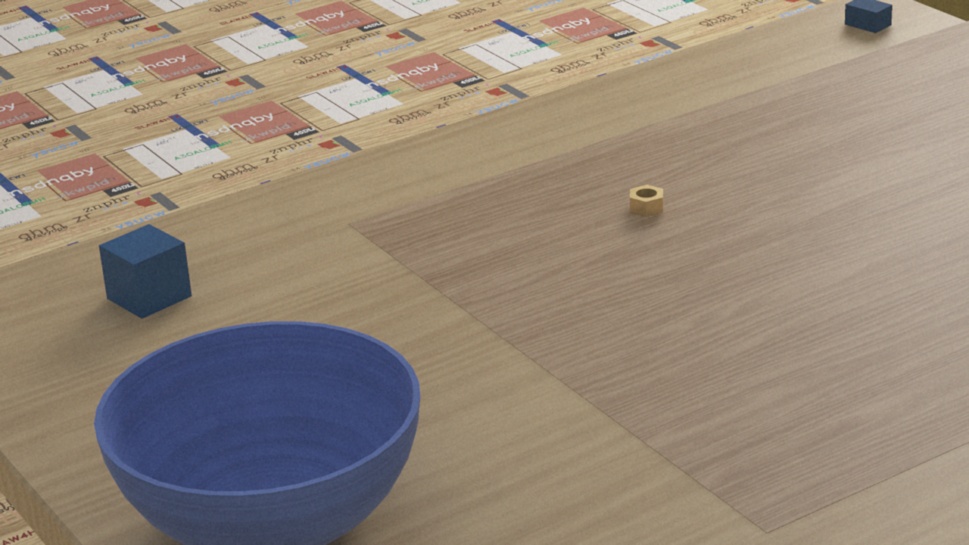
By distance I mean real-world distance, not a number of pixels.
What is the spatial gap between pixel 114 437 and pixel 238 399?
0.076 meters

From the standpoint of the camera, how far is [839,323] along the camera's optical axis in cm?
110.6

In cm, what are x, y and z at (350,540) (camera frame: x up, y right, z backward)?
(-12.2, -6.1, -95.8)

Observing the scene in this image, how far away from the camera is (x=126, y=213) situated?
2.670 metres

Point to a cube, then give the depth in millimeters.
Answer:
(145, 271), 1139 millimeters

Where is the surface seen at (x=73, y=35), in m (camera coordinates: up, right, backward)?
(0.362, -0.629, -3.216)

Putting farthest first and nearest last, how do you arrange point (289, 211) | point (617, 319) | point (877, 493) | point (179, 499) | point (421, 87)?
point (421, 87) > point (289, 211) > point (617, 319) > point (877, 493) > point (179, 499)

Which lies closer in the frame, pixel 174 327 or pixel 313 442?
pixel 313 442

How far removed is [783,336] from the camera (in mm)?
1097

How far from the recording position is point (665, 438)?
1018 mm

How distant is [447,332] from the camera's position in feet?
3.670

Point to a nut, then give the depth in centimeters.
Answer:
(646, 200), 122.0 centimeters

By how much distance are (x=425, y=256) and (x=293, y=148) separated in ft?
5.397

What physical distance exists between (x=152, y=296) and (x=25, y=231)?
60.84 inches

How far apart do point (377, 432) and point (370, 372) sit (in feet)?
0.094

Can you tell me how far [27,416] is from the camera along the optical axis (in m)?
1.065

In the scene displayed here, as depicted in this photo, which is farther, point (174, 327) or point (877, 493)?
point (174, 327)

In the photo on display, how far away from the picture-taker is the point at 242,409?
1014mm

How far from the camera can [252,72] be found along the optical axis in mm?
3055
